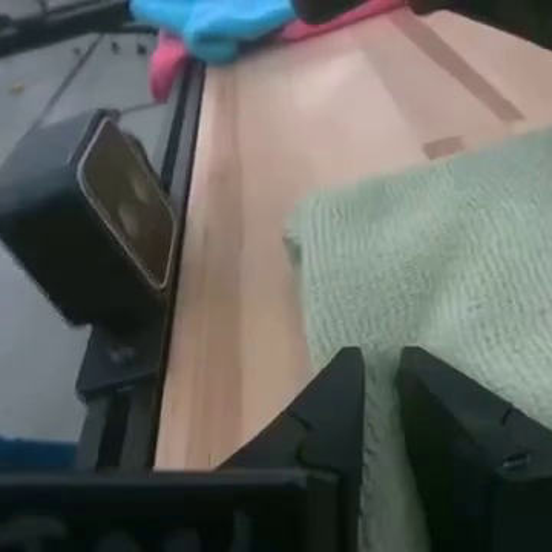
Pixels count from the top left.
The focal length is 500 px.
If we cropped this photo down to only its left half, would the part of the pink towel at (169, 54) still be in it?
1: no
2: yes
2: yes
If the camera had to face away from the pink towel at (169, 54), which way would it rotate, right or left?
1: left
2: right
2: right
